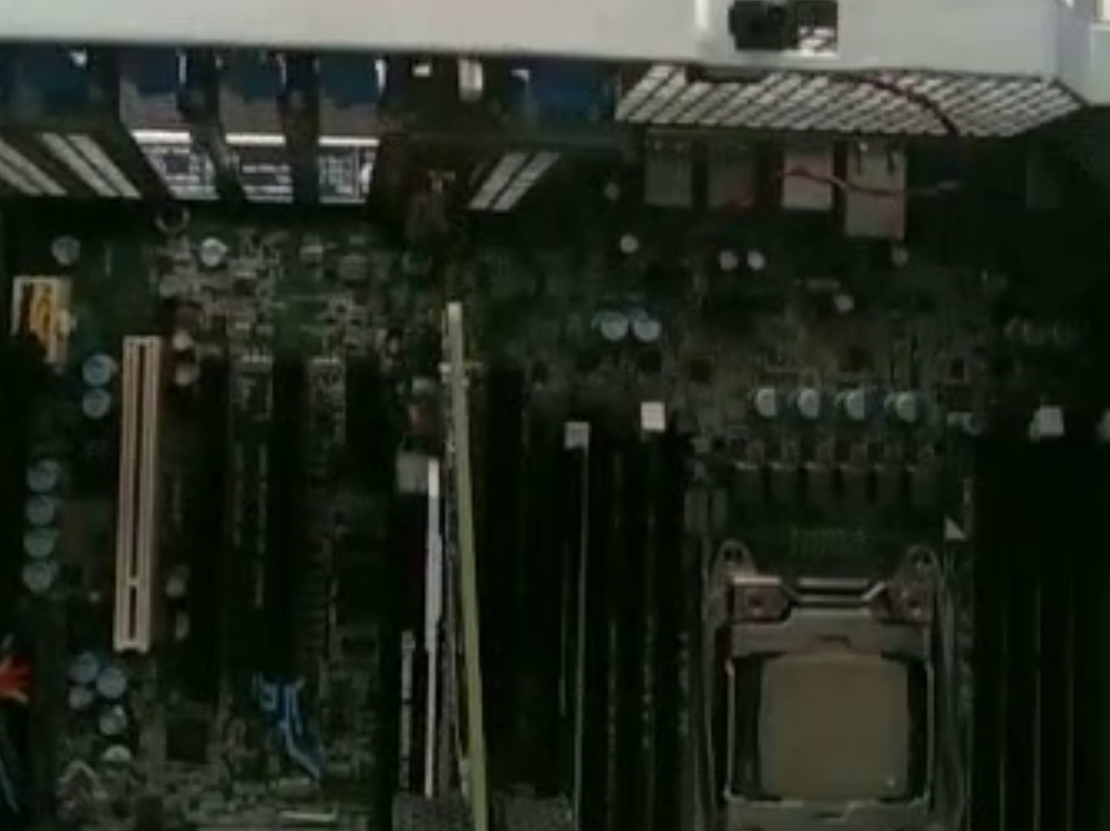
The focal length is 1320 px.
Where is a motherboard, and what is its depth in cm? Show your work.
Location: (782, 719)
Edge pixels: (14, 565), (1071, 565)
Size in the image = 1071 - 14 = 1057 px
Actual size ≈ 30.5 cm
Depth = focal length × actual size / size in the image = 1320 × 30.5 / 1057 = 38.1 cm
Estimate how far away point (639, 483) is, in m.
0.377
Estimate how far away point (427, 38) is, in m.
0.230
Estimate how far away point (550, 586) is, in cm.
37.5
